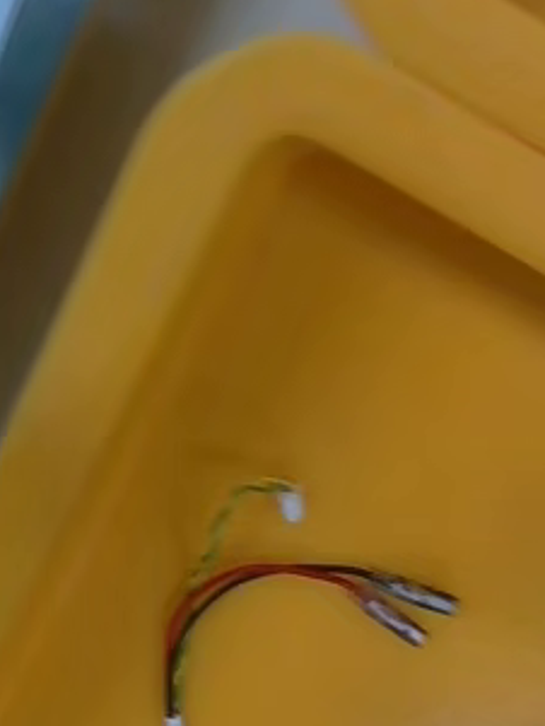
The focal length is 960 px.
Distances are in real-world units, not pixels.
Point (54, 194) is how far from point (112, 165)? Somewhere around 1.6 centimetres.
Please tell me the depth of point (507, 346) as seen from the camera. Estimated at 21.9 centimetres.
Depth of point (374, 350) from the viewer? The camera is 22.3 centimetres from point (374, 350).
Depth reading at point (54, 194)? Roughly 22.5 centimetres from the viewpoint.
